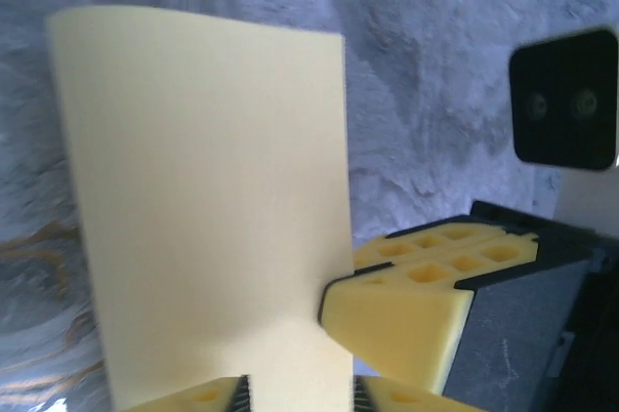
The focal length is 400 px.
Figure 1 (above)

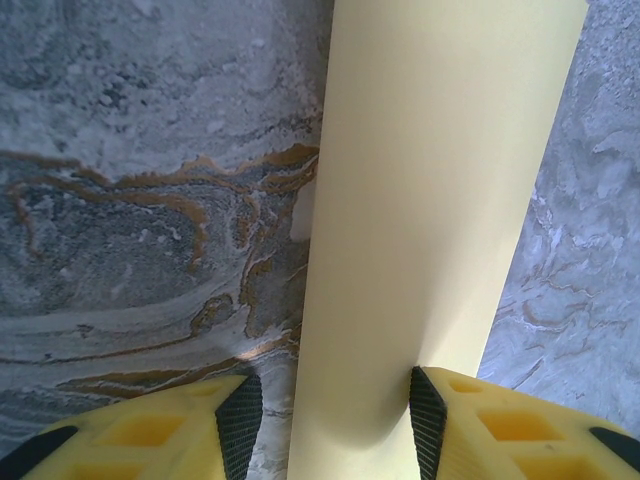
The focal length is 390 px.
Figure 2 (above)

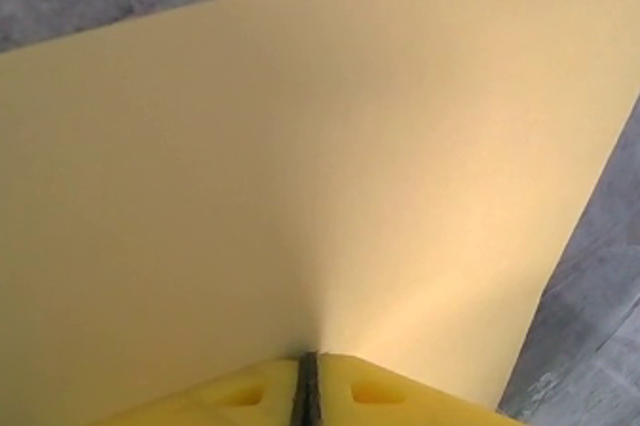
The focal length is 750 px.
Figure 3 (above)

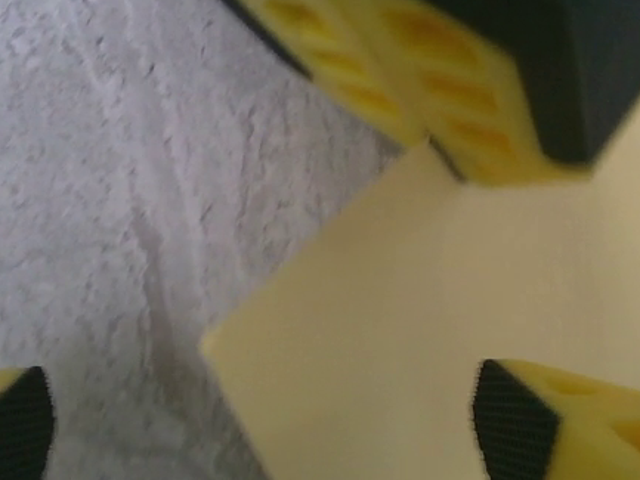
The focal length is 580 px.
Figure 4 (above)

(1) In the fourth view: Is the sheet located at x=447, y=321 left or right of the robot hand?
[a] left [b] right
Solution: [b]
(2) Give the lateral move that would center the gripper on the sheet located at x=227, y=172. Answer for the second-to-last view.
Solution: Left by 0.7 cm
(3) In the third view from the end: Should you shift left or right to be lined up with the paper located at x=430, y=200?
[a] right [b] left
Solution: [a]
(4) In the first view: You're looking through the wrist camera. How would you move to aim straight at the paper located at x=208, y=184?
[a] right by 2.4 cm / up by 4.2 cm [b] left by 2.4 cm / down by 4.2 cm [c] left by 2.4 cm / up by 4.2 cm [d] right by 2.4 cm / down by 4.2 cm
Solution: [c]
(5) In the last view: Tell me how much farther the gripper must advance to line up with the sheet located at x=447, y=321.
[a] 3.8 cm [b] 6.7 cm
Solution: [a]
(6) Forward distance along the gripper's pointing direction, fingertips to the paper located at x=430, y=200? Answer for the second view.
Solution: 1.3 cm
